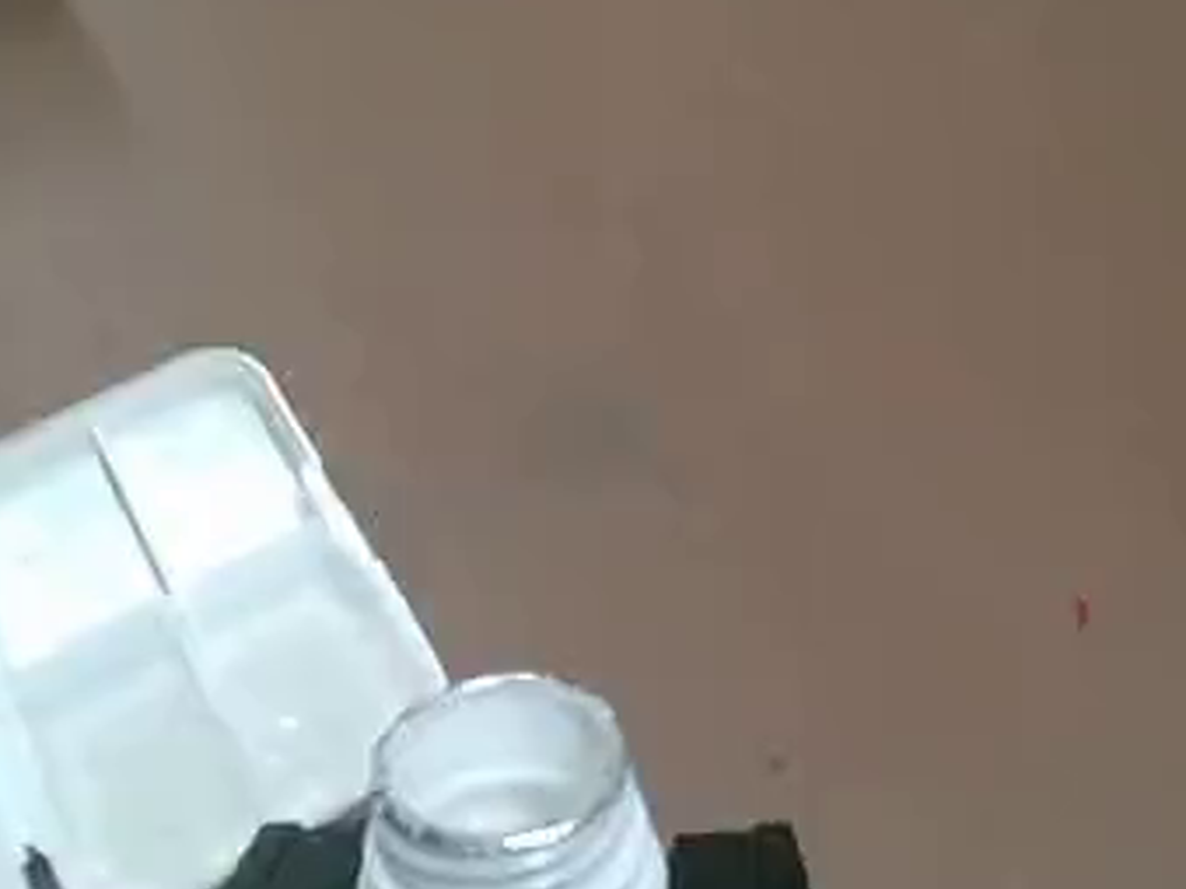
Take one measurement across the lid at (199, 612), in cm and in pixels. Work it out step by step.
Actual span: about 7.4 cm
Opposite edges: (2, 730), (351, 522)
Span in pixels = sqrt((351 - 2)^2 + (730 - 522)^2) = 406 px
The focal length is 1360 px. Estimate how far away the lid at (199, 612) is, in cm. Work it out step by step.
Distance = focal length * actual span / span in pixels = 1360 * 7.4 / 406 = 24.8 cm
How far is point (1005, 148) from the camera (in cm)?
38.0
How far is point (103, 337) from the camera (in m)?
0.32
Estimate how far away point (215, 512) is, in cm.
27.4
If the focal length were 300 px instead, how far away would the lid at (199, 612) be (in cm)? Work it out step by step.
Distance = focal length * actual span / span in pixels = 300 * 7.4 / 406 = 5.5 cm
